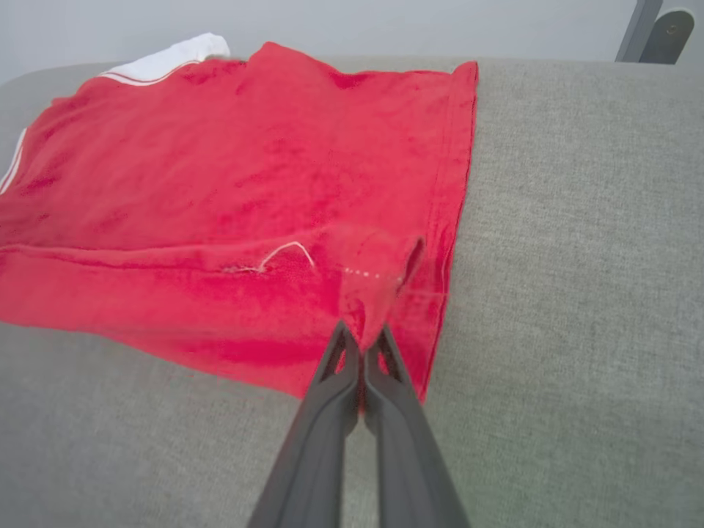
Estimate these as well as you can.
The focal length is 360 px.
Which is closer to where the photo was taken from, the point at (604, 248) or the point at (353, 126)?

point at (604, 248)

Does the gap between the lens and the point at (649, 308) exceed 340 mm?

no

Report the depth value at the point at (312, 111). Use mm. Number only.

262

